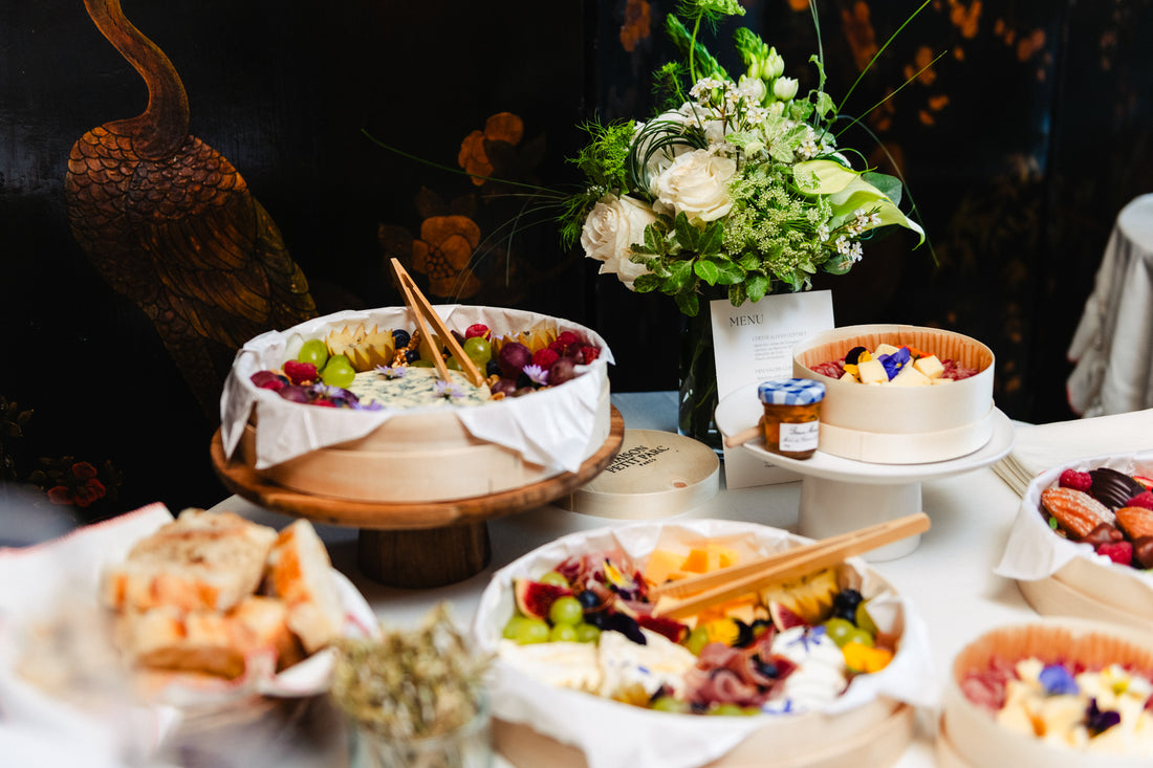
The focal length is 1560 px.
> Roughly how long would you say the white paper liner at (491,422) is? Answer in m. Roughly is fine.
The span of the white paper liner at (491,422) along its longest direction is 0.24 meters.
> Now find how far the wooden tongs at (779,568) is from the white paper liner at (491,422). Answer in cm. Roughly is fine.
The straight-line distance between the white paper liner at (491,422) and the wooden tongs at (779,568) is 20 centimeters.
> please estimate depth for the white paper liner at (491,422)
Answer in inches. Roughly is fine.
Seen from the camera, the white paper liner at (491,422) lies at a depth of 38 inches.
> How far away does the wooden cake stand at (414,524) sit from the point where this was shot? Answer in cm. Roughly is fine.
From the lens, the wooden cake stand at (414,524) is about 96 centimeters away.
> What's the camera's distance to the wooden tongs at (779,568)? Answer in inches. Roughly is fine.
From the viewpoint of this photo, the wooden tongs at (779,568) is 38 inches away.
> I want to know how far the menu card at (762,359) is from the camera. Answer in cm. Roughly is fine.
The menu card at (762,359) sits 122 centimeters from the camera.
